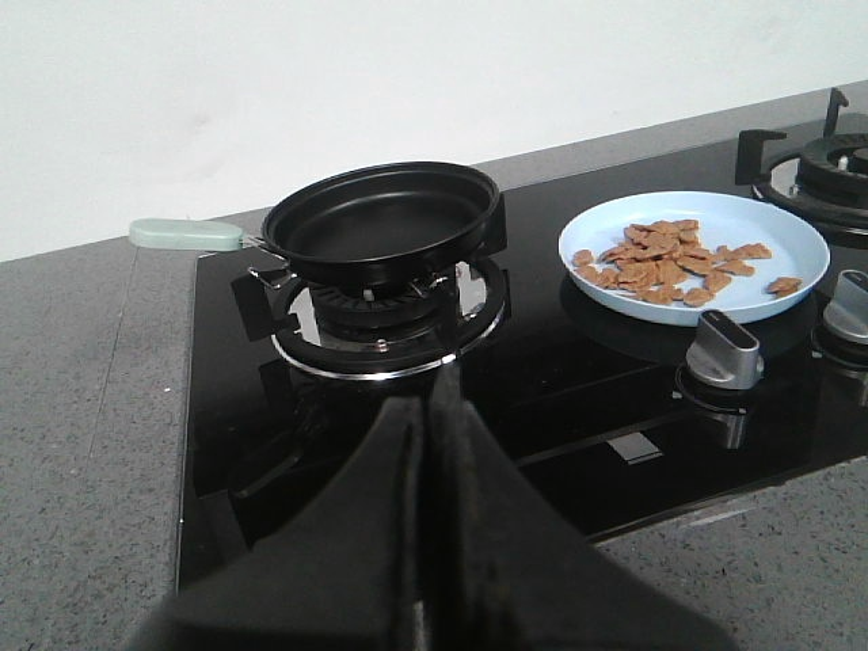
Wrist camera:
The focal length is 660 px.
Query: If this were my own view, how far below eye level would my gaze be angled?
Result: 33°
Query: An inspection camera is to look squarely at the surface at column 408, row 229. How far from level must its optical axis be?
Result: 78°
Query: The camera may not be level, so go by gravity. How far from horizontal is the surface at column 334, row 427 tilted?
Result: 1°
